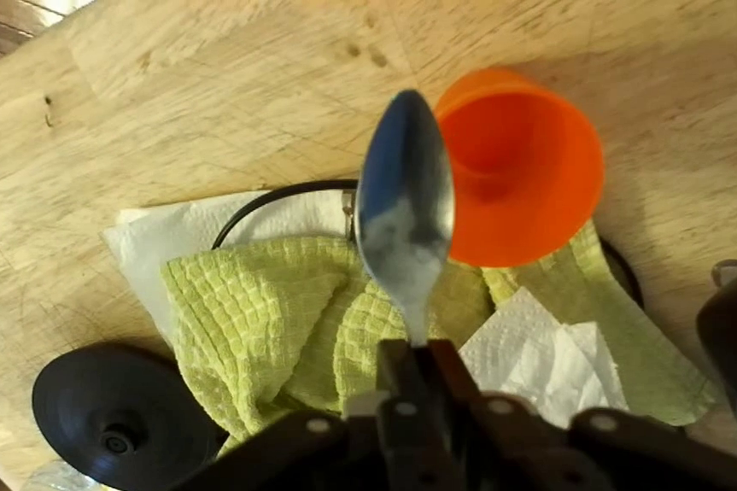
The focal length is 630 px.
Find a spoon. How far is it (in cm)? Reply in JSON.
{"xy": [406, 195], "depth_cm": 15.1}
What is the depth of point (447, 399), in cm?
14.2
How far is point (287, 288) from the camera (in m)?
0.350
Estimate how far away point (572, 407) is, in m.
0.325
